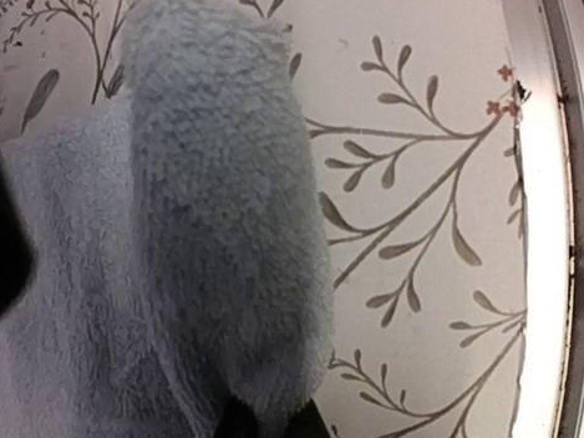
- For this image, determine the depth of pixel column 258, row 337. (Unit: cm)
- around 8.7 centimetres
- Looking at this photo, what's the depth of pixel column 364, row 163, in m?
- around 0.103 metres
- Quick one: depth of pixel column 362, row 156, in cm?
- around 10.4 centimetres
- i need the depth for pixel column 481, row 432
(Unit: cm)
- around 9.1 centimetres
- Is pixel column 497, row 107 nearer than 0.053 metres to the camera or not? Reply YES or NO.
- NO
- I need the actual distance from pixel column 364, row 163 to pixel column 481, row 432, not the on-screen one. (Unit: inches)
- around 3.0 inches
